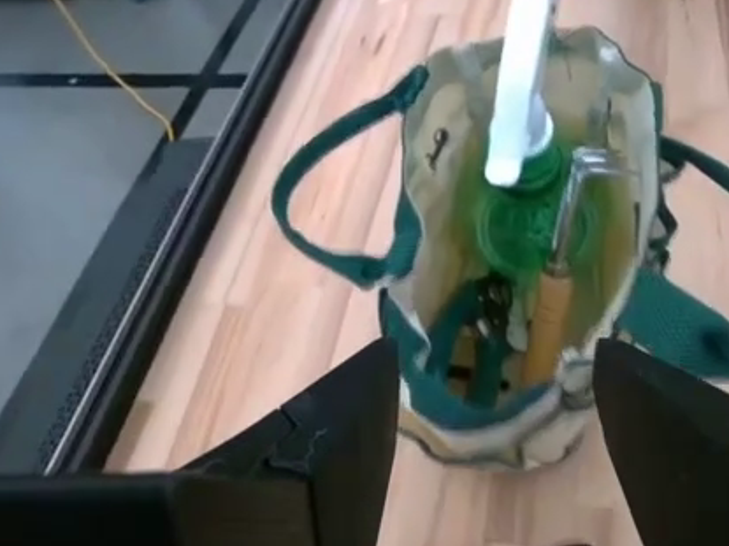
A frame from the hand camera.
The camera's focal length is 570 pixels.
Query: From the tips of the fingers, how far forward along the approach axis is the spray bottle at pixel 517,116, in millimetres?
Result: 127mm
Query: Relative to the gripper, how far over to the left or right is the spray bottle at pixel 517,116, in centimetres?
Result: 1.5cm right
